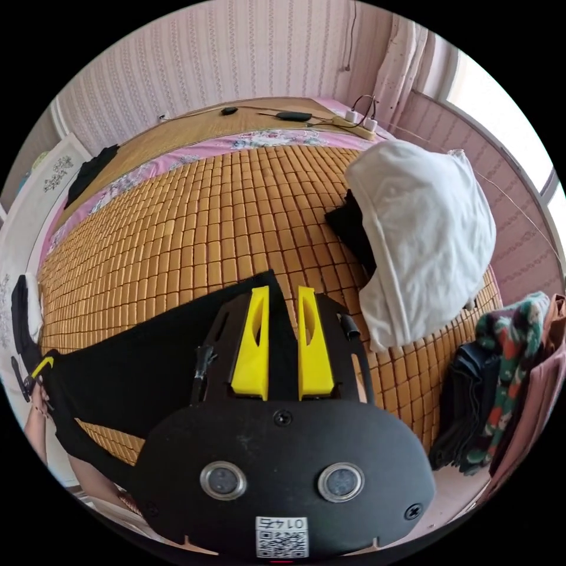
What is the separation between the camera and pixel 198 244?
0.934ft

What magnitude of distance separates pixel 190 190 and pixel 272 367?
0.434m

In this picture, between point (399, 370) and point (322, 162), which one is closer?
point (399, 370)

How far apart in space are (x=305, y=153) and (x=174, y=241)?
0.427 meters

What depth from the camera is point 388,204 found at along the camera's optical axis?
0.173m

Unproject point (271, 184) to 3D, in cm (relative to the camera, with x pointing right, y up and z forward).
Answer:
(-2.7, 23.9, 33.9)

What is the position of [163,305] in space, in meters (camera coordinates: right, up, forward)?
(-0.206, -0.027, 0.244)

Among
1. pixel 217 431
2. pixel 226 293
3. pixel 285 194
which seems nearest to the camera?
pixel 217 431

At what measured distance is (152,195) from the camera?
34.3 cm

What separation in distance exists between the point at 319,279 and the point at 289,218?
13.6 cm

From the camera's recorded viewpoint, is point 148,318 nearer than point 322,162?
Yes

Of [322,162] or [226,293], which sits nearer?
[226,293]

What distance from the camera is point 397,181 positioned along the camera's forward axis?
15.7 cm

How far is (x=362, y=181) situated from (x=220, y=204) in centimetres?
28.1

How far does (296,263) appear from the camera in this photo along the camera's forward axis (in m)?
0.273

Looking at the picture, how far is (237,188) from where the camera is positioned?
13.17 inches

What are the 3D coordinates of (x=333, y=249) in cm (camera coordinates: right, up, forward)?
(8.8, 7.1, 28.2)

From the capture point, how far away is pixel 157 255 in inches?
10.90

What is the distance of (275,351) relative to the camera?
223 millimetres

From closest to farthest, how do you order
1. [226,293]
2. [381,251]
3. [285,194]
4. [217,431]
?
[217,431], [381,251], [226,293], [285,194]

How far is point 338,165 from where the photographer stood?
374 mm

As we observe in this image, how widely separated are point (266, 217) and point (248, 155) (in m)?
0.270

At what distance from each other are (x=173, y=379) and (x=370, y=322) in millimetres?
304
